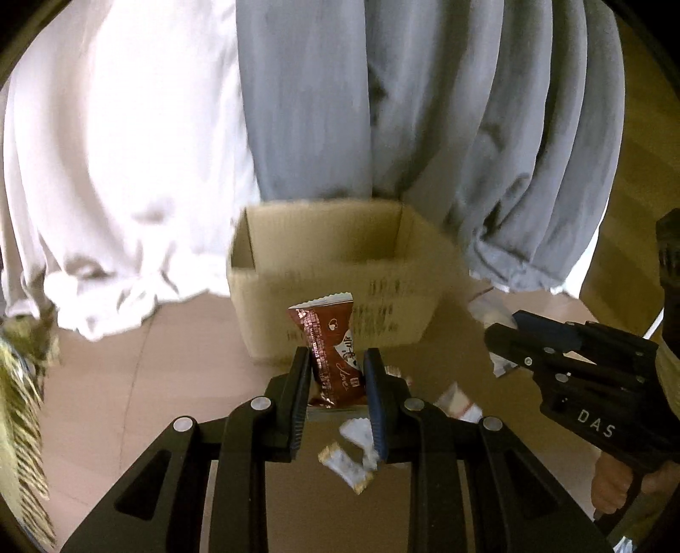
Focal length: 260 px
How far is point (224, 439) from where the picture was taken? (in meters) Use a full sentence.
Answer: In this image, the depth of point (224, 439) is roughly 0.061 metres.
How far does the camera sit from point (541, 278)? (in meters) Use a full sentence.
Answer: Point (541, 278) has a depth from the camera of 0.465 metres.
In this picture, how far from the camera is point (512, 181)? (in meters) Use a full sentence.
Answer: From the lens, point (512, 181) is about 0.333 metres away.
Camera distance of point (285, 306)? (in meters) Use a full sentence.
Answer: The camera is separated from point (285, 306) by 0.257 metres.
Distance from point (224, 439) to point (322, 226)? (in meters) Use a full sentence.
Answer: Point (322, 226) and point (224, 439) are 0.328 metres apart.
